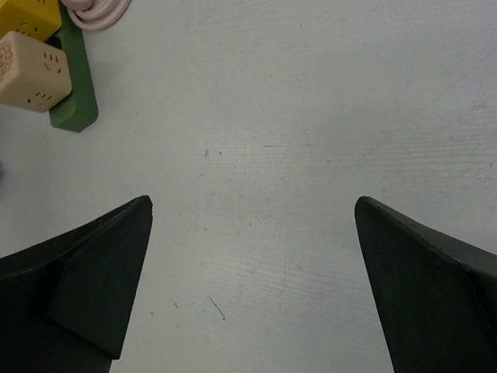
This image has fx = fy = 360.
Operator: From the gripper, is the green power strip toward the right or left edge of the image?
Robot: Left
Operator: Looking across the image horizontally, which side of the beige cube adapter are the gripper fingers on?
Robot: Right
